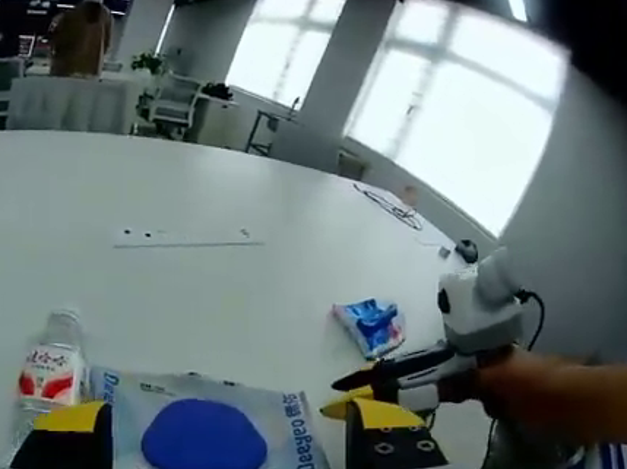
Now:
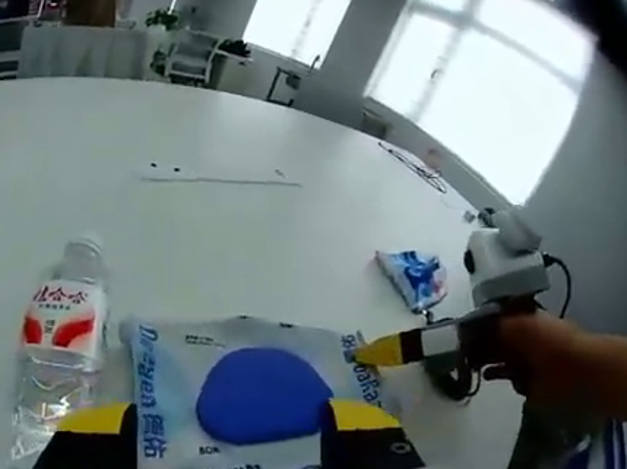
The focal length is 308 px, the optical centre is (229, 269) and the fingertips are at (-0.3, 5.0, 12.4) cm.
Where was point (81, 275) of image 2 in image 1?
[62, 341]
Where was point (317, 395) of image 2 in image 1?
[251, 444]
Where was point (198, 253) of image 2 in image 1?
[161, 315]
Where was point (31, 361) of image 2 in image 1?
[26, 407]
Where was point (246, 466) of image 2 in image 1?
out of view
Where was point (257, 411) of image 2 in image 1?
[193, 447]
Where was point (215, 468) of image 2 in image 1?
out of view
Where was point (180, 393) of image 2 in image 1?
[131, 428]
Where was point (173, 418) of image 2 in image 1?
[124, 446]
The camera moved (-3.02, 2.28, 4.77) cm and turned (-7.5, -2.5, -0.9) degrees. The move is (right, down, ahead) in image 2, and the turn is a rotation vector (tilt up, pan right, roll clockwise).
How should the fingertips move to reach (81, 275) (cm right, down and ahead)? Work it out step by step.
In image 1: (62, 341)
Lens distortion: too large to triangulate
Depth ≈ 18.8 cm
Right of the camera ≈ -9.8 cm
Down from the camera ≈ 0.4 cm
Offset = (right, down, depth) − fingertips = (-9.8, 0.4, 18.8) − (-0.3, 5.0, 12.4) = (-9.5, -4.6, 6.4) cm
Between the fingers? no
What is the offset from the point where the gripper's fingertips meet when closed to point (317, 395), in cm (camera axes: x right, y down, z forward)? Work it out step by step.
In image 1: (251, 444)
Lens distortion: too large to triangulate
Depth ≈ 21.7 cm
Right of the camera ≈ 6.8 cm
Down from the camera ≈ 9.7 cm
Offset = (right, down, depth) − fingertips = (6.8, 9.7, 21.7) − (-0.3, 5.0, 12.4) = (7.1, 4.7, 9.3) cm
Between the fingers? no
